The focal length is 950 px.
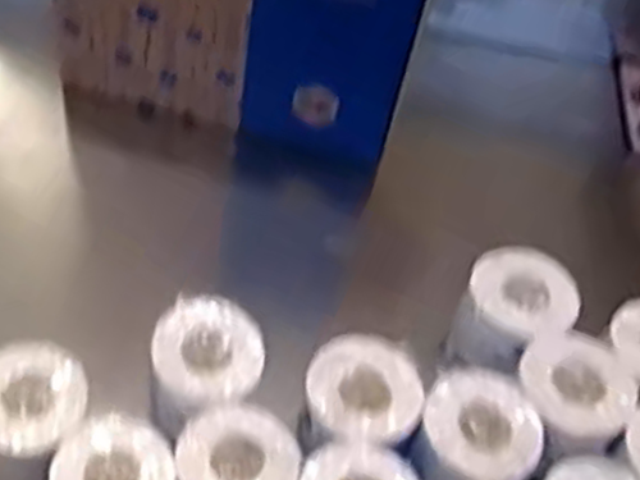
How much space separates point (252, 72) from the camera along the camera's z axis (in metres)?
1.066

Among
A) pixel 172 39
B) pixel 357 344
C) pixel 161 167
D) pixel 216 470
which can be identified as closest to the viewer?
pixel 216 470

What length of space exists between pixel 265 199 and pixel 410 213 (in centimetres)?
49.1

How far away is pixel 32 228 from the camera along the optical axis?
44.01 inches

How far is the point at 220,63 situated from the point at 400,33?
8.09 inches

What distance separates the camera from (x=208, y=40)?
104.4 cm

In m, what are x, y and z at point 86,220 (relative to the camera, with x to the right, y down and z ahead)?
(-0.292, -0.024, 1.157)

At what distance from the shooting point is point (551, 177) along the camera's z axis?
1.522 m

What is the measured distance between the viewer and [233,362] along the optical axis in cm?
81.8

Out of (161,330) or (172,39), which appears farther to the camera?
(172,39)

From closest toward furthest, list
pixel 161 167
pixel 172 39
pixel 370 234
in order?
pixel 172 39 < pixel 161 167 < pixel 370 234

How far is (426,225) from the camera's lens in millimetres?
1645

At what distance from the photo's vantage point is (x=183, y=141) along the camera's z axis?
117.2 cm

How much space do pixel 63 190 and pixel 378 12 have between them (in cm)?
44.3

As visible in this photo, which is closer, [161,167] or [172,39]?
[172,39]

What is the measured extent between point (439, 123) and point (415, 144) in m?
0.054

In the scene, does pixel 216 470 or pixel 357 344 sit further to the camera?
pixel 357 344

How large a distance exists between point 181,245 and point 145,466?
47.8 cm

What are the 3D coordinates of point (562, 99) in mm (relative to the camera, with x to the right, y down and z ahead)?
(360, -214, 1493)

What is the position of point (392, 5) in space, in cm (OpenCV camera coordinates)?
(7.1, -23.9, 98.2)

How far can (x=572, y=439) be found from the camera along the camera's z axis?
0.873 metres

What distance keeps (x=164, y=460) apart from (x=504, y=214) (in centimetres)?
94.5

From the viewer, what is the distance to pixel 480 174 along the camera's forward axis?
1594 mm
